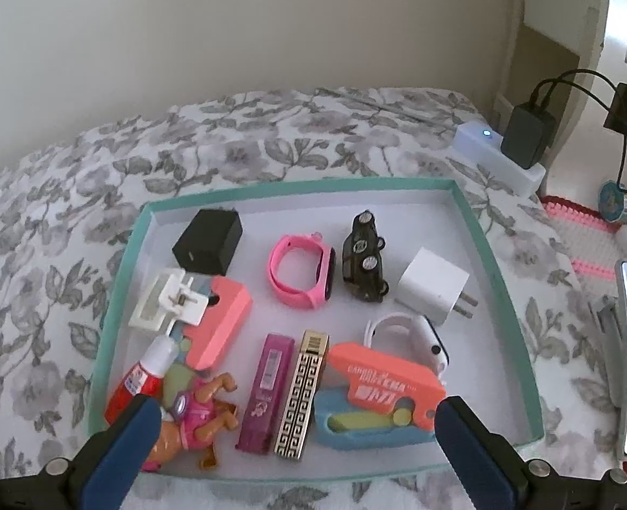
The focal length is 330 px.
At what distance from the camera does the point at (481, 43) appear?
I'd estimate 439 millimetres.
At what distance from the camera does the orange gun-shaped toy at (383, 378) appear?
I'd estimate 163 millimetres.
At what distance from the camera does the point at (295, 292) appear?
I'd estimate 228 millimetres.
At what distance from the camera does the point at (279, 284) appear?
I'd estimate 235 millimetres.
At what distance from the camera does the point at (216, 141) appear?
I'd estimate 395 millimetres.
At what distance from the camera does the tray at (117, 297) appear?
I'd estimate 224 millimetres.
